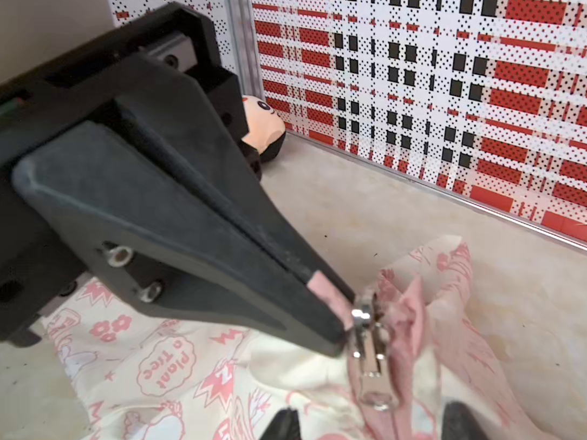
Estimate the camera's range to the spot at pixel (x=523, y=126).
I'd estimate 448 millimeters.

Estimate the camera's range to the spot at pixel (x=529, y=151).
I'd estimate 455 millimeters.

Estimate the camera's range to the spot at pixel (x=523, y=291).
I'd estimate 378 millimeters.

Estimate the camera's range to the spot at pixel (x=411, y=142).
I'd estimate 593 millimeters.

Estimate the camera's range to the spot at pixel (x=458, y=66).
I'd estimate 481 millimeters.

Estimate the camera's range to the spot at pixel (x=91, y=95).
I'd estimate 108 millimeters.

